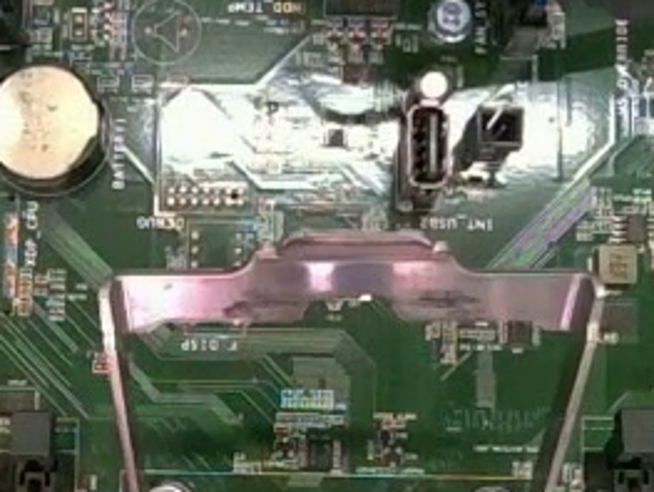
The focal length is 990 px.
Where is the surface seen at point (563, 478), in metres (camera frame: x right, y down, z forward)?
(0.041, 0.040, 0.168)

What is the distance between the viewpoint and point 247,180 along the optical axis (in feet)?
0.580

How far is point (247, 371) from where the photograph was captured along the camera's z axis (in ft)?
0.557

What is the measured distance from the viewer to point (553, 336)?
167 millimetres

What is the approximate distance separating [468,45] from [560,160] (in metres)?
0.026

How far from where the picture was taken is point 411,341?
0.566 feet

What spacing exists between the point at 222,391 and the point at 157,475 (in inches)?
0.73

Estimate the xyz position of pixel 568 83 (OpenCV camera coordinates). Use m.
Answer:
(0.043, -0.028, 0.184)

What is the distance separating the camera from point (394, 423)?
16.9 centimetres

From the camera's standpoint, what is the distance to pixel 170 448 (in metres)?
0.166

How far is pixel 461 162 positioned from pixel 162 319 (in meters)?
0.078

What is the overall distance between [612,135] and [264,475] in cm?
8.6

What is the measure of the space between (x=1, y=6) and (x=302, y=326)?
0.074m

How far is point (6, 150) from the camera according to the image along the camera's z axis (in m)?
0.169

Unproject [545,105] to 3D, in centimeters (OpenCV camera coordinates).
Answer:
(3.9, -2.4, 18.3)

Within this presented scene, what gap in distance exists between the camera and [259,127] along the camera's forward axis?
179 millimetres

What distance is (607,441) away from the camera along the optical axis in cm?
16.4

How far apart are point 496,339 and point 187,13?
80 millimetres
